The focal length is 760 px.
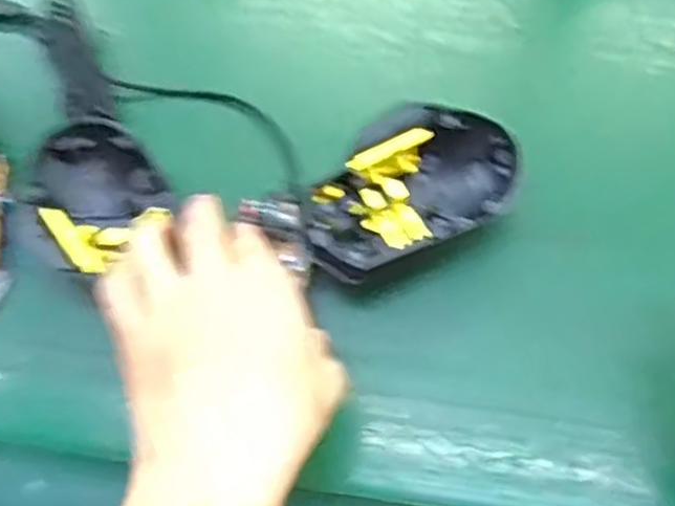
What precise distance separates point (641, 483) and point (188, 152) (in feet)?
0.97

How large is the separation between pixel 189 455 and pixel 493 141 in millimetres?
226

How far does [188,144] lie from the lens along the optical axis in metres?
0.44

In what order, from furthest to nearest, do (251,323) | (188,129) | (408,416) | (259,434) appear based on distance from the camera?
(188,129), (408,416), (251,323), (259,434)

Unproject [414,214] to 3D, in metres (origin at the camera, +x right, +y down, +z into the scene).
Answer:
(0.041, -0.020, 0.406)

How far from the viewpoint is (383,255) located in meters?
0.39

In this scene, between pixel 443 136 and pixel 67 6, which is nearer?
pixel 443 136

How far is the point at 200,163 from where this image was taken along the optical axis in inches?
17.04

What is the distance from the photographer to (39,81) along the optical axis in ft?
1.55

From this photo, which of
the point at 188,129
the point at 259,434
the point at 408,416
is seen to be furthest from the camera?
the point at 188,129

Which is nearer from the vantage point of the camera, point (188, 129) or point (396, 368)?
point (396, 368)

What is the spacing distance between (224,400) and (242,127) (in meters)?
0.20

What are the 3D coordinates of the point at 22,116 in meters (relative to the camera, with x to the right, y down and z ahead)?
(-0.183, -0.078, 0.465)

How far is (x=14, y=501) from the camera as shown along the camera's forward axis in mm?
372

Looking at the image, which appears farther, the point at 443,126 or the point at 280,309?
the point at 443,126

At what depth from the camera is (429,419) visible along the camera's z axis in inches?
14.91

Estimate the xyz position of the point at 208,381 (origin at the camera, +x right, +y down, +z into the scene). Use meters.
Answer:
(-0.049, 0.050, 0.292)

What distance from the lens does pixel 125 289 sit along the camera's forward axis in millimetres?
332

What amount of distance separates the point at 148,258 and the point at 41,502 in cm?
13.6

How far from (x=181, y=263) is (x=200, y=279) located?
14 millimetres

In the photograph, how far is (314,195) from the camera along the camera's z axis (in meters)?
0.40

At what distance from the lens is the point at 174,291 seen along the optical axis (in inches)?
12.83
